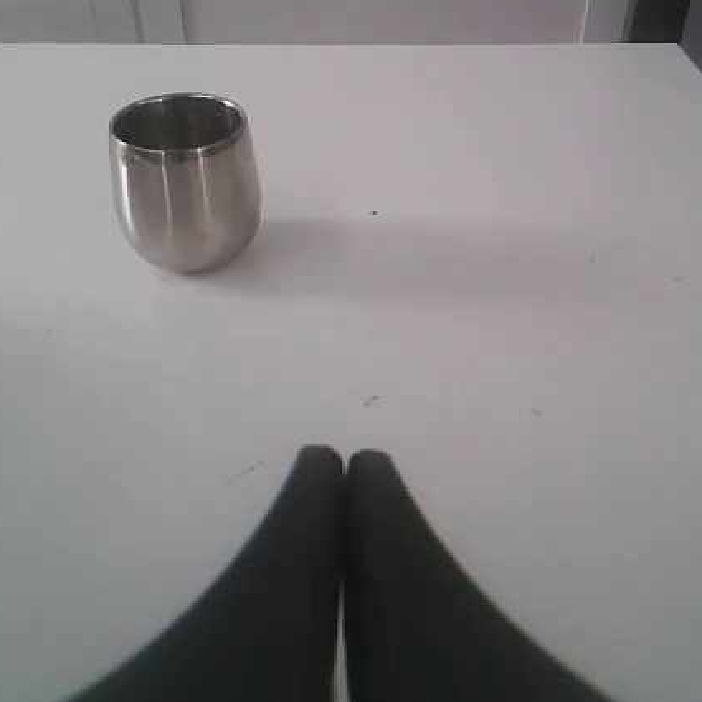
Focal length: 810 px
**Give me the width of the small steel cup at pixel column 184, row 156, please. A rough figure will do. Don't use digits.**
Three inches

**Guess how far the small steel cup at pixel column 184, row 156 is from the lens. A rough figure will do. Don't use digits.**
Fifteen inches

